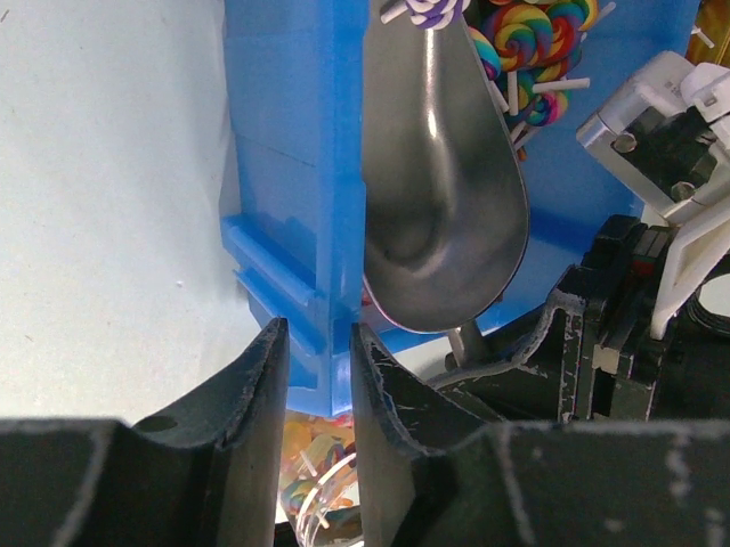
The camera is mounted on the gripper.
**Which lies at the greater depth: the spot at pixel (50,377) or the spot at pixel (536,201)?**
The farther one is the spot at pixel (536,201).

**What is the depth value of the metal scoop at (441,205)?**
Roughly 0.236 meters.

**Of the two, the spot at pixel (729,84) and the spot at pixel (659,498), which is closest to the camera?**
It's the spot at pixel (659,498).

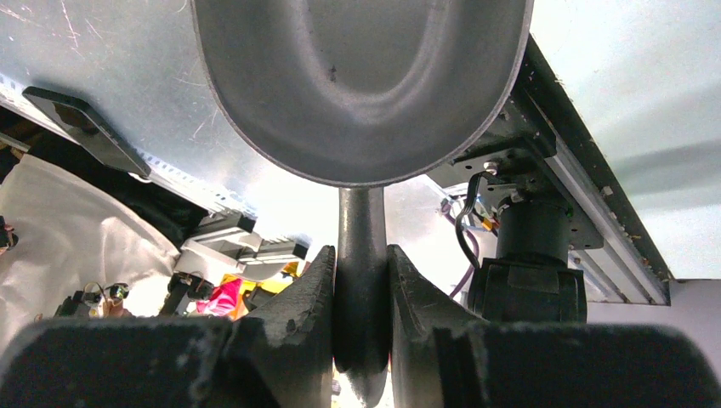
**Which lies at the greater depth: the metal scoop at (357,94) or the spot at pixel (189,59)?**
The farther one is the spot at pixel (189,59).

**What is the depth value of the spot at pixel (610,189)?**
Roughly 0.347 meters.

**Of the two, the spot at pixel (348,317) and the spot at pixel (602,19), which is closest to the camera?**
It's the spot at pixel (348,317).

